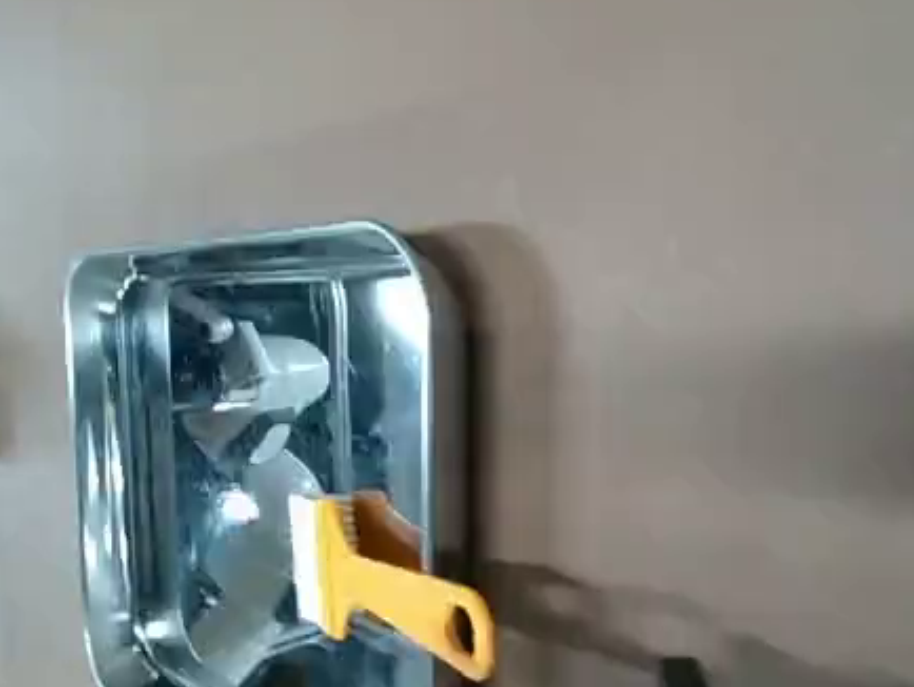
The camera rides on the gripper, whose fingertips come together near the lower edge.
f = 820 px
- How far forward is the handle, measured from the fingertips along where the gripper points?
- 3.5 cm
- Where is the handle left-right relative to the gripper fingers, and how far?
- left by 1.7 cm
